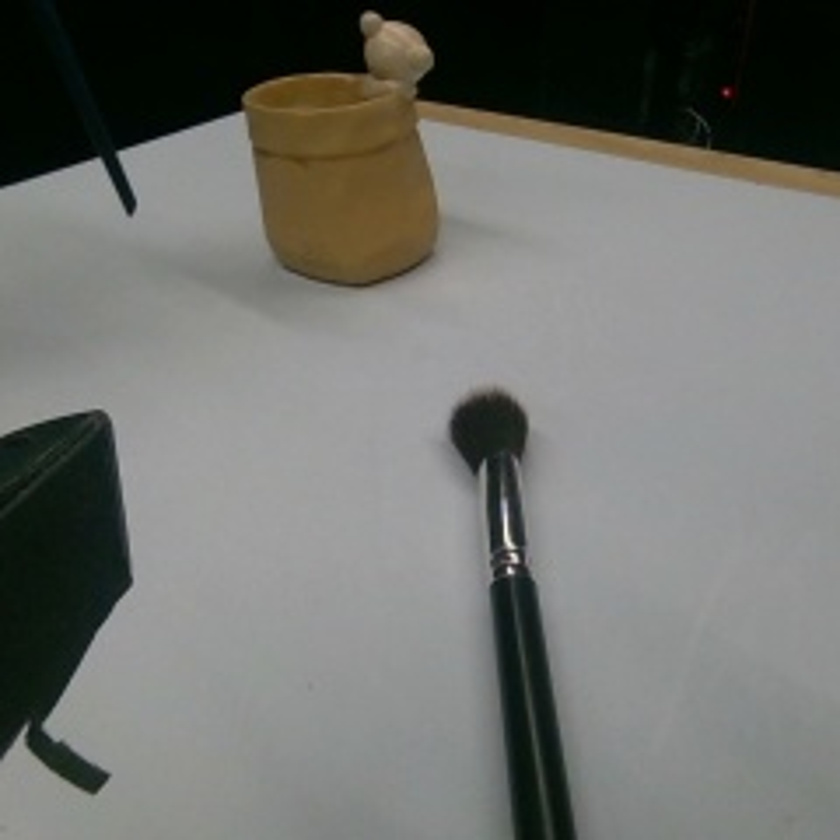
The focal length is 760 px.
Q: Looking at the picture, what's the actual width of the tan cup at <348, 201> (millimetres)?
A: ~73 millimetres
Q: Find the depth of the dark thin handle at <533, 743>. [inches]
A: ~6.0 inches
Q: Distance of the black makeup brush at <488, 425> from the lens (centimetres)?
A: ~23.1 centimetres
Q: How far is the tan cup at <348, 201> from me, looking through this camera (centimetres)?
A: ~32.6 centimetres
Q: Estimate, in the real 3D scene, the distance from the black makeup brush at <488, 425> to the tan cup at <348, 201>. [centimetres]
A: ~14.4 centimetres
